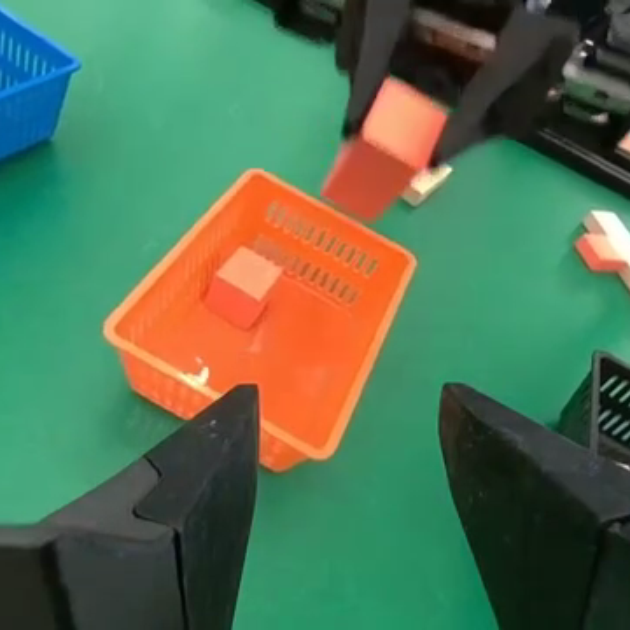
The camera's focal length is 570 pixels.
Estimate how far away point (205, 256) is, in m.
0.311
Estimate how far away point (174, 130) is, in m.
0.425
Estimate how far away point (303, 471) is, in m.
0.292
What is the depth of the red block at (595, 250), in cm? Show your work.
Real size: about 4.1 cm
Endpoints: (582, 234), (613, 272)
Apparent size = sqrt((613 - 582)^2 + (272 - 234)^2) = 49 px
Distance = focal length * real size / apparent size = 570 * 4.1 / 49 = 47.7 cm
